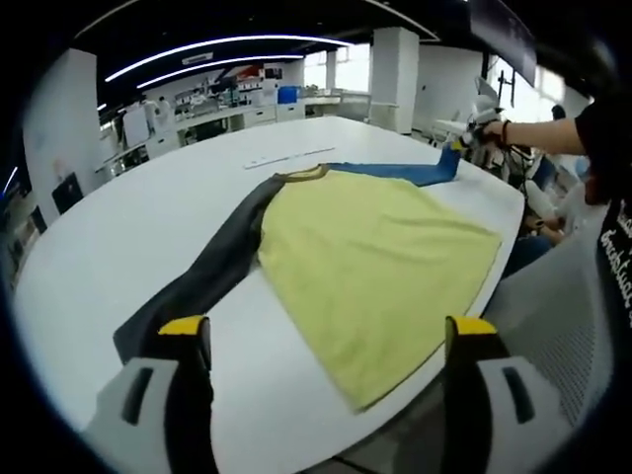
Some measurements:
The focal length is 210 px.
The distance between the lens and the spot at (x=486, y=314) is 19.6cm.
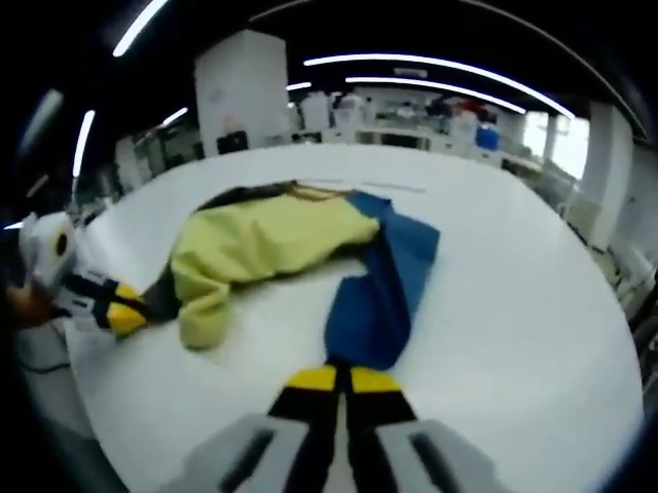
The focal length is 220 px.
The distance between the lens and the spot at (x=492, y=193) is 41.4cm.
